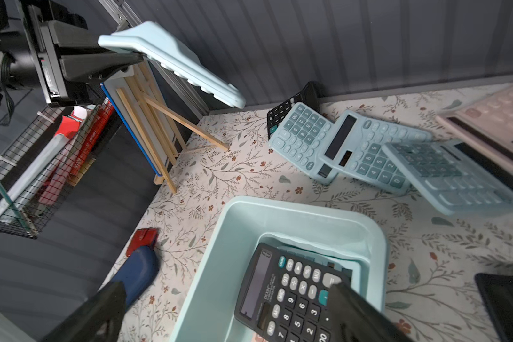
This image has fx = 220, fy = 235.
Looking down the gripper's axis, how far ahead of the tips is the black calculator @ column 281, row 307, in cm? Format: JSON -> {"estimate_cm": 13.7}
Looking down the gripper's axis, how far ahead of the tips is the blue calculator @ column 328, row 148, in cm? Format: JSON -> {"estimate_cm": 33.3}
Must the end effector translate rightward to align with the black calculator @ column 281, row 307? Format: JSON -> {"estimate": true}
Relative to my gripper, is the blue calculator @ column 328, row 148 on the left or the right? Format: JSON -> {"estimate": "right"}
